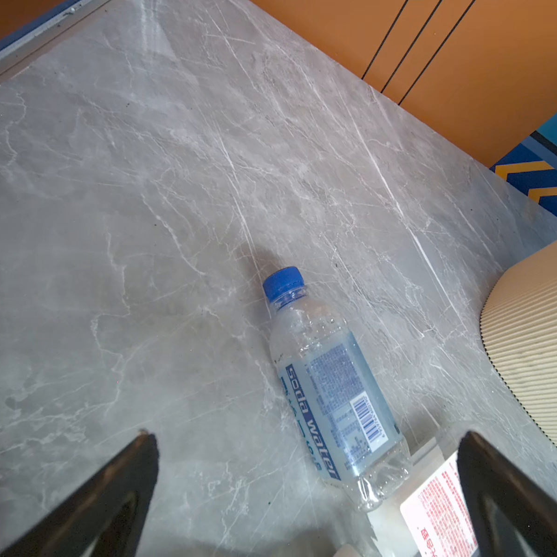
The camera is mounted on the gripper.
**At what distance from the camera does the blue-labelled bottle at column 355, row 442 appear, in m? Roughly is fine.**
0.20 metres.

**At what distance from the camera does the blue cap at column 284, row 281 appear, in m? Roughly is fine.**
0.24 metres.

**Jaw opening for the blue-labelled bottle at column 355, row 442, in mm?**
62 millimetres.

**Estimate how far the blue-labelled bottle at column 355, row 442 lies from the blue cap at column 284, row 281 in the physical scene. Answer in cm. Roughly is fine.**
12 centimetres.

